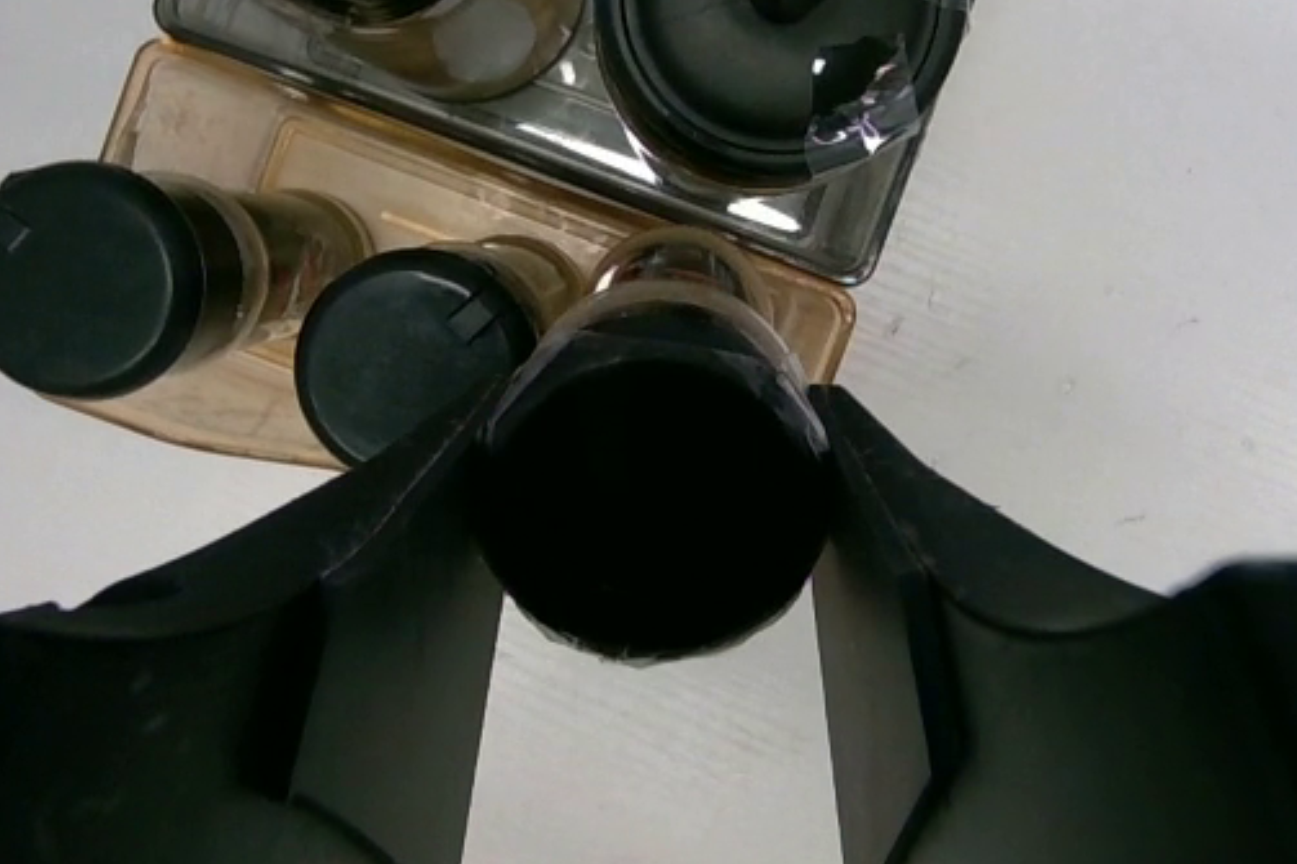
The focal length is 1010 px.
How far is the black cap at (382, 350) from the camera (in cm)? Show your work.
Physical size ≈ 3.9 cm
Opposite edges: (299, 400), (498, 281)
Size in pixels = √((498 − 299)² + (400 − 281)²) = 232 px
Depth = focal length × physical size ÷ size in pixels = 1010 × 3.9 ÷ 232 = 17.0 cm
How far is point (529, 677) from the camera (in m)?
0.280
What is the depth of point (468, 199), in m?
0.272
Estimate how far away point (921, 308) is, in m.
0.279
